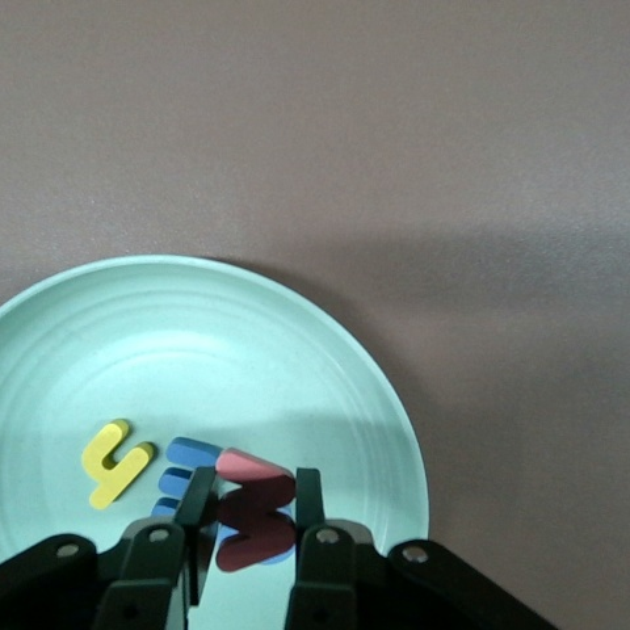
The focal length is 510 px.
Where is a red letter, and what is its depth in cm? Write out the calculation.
Pixel: (253, 513)
Opposite edges: (255, 456), (256, 561)
Span in the image = √((256 - 255)² + (561 - 456)²) = 105 px
Real span ≈ 3.0 cm
Distance = focal length × real span / span in the image = 510 × 3.0 / 105 = 14.6 cm
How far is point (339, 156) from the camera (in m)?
0.20
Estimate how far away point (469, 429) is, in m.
0.21
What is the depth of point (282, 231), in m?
0.21
